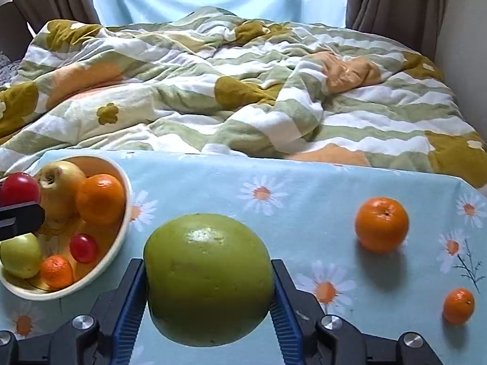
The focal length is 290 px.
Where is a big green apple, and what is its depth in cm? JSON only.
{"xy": [208, 277], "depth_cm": 8.7}
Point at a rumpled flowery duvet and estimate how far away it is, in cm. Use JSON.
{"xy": [227, 95], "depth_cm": 69.2}
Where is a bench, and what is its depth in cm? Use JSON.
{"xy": [297, 202], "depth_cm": 30.8}
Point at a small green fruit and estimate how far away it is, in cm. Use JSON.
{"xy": [20, 255], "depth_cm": 25.6}
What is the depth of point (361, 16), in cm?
97.7
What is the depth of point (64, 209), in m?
0.31
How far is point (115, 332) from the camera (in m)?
0.07
